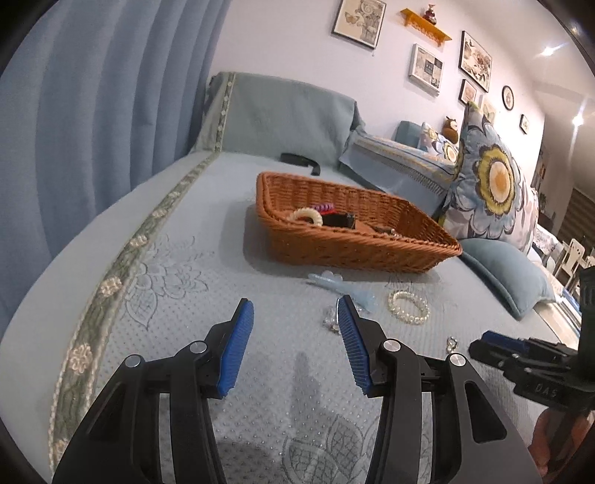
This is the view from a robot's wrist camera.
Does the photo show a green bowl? no
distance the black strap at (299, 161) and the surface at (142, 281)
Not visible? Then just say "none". The distance separating the black strap at (299, 161) and the surface at (142, 281) is roughly 93.9 cm.
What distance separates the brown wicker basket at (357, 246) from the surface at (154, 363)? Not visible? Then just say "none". The brown wicker basket at (357, 246) and the surface at (154, 363) are 21.1 cm apart.
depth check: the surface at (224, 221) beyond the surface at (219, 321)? yes
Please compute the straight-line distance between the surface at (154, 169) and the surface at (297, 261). The 3D distance between the surface at (154, 169) and the surface at (297, 261) comes to 68.9 cm.
